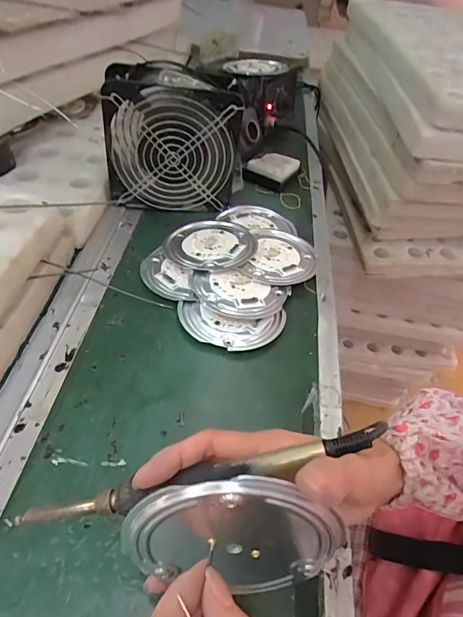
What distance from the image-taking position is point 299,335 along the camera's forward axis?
39.4 cm

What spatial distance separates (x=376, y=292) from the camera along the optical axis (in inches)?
34.53

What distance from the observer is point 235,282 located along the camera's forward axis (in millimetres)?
421

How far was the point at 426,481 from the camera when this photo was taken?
249 millimetres

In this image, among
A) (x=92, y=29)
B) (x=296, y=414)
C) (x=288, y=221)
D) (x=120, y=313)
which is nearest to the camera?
(x=296, y=414)

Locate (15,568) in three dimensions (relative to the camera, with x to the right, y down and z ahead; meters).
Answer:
(-0.135, 0.163, 0.248)

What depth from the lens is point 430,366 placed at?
1.011 metres

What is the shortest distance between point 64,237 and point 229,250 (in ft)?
0.589

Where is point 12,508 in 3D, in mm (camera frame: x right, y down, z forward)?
(-148, 135, 268)

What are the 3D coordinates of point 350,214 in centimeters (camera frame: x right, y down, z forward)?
(24.3, -19.2, 80.7)

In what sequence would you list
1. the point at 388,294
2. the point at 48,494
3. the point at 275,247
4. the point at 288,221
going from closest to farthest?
the point at 48,494 < the point at 275,247 < the point at 288,221 < the point at 388,294

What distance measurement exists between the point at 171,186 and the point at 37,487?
0.352 metres

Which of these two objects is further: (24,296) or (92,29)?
(92,29)

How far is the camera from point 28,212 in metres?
0.368

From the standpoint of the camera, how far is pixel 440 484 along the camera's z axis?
25.2 centimetres

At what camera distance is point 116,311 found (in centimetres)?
39.6

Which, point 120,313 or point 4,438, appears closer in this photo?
point 4,438

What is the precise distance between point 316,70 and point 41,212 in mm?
1524

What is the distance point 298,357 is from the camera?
376 millimetres

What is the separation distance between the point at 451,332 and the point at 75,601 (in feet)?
3.004

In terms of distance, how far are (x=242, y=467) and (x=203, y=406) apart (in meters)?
0.127

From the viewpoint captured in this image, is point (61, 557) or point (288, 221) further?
point (288, 221)

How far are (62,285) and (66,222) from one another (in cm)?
7.5
